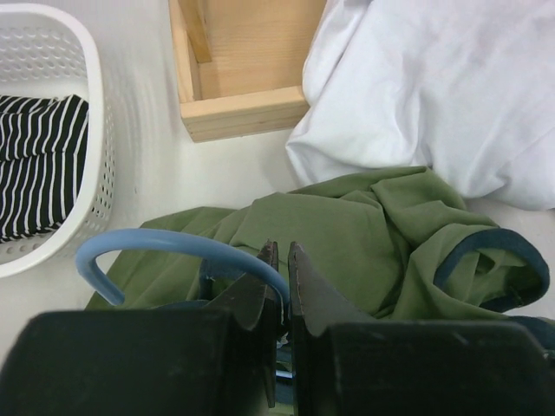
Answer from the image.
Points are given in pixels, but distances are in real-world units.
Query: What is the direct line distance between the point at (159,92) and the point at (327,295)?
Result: 35.4 centimetres
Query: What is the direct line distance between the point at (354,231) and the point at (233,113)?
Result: 15.8 centimetres
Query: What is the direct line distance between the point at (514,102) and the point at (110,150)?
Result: 35.3 centimetres
